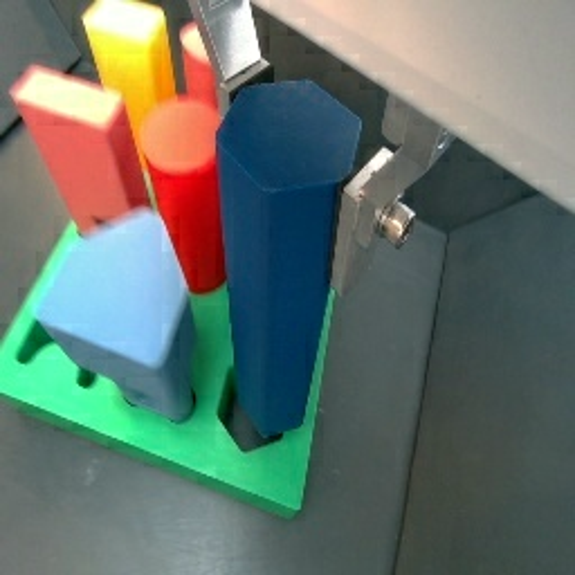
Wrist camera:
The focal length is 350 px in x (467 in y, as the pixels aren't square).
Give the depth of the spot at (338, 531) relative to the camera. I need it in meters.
About 0.266 m from the camera.
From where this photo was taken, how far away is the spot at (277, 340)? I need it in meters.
The camera is 0.160 m from the spot at (277, 340).
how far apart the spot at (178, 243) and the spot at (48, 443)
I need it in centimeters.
About 16.7 cm apart.
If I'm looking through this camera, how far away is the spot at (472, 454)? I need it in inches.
I'd estimate 10.1 in.
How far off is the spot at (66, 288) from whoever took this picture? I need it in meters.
About 0.162 m from the camera.
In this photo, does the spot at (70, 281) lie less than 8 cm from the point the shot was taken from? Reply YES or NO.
NO
